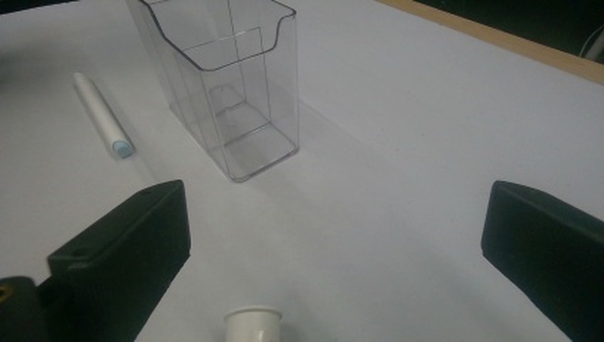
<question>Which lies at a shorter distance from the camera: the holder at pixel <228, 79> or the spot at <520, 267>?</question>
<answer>the spot at <520, 267></answer>
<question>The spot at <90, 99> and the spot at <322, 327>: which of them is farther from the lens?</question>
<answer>the spot at <90, 99></answer>
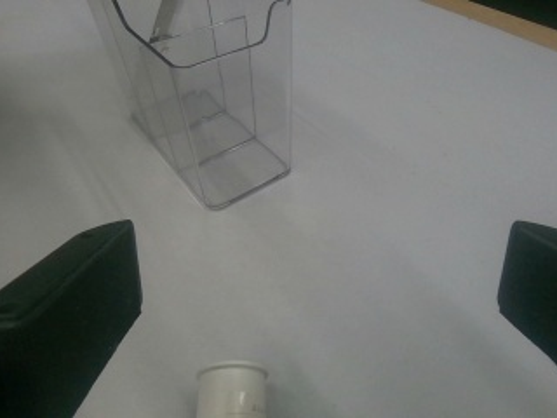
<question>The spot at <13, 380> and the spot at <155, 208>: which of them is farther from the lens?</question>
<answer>the spot at <155, 208></answer>
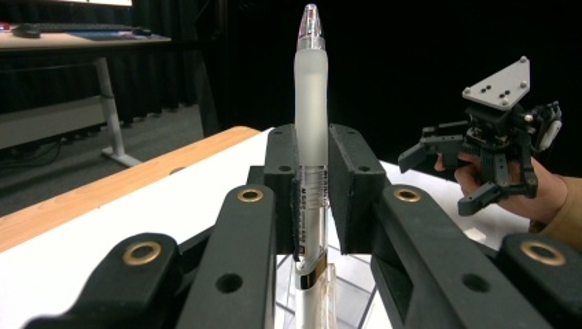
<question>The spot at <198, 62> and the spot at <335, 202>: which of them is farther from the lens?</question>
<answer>the spot at <198, 62></answer>
